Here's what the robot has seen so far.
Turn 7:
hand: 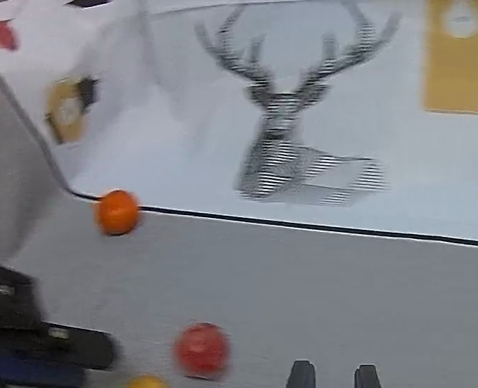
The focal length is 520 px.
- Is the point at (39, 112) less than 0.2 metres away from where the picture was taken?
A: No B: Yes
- A
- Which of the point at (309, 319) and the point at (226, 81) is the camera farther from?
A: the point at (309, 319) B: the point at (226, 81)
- B
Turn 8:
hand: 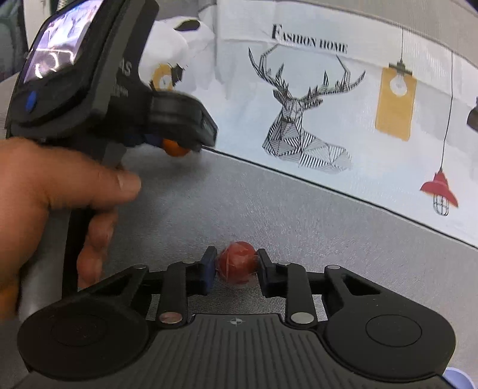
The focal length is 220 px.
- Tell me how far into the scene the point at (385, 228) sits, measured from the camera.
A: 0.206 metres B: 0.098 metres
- A
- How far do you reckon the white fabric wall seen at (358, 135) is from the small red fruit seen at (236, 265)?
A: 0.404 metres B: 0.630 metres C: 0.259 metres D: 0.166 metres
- C
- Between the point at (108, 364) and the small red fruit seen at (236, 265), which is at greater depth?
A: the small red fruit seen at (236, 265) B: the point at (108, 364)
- A
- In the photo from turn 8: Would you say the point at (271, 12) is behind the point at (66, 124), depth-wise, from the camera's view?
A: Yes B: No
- A
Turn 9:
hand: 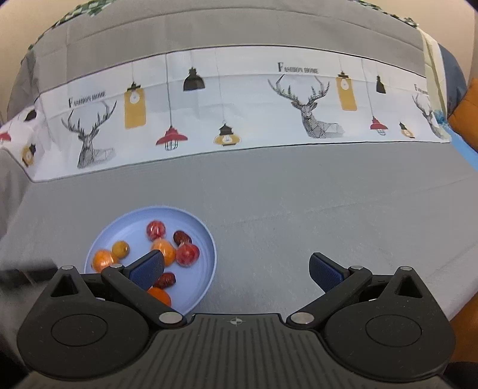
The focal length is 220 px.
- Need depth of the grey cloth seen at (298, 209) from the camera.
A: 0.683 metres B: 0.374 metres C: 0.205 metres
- B
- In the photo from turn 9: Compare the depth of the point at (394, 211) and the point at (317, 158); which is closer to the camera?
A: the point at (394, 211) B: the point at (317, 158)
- A
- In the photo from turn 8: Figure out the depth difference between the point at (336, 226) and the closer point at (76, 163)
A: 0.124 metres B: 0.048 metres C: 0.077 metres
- A
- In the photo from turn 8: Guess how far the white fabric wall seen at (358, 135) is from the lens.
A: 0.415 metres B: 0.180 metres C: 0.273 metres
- C
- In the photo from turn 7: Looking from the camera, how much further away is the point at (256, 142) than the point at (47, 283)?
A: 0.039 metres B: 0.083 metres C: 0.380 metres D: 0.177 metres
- B
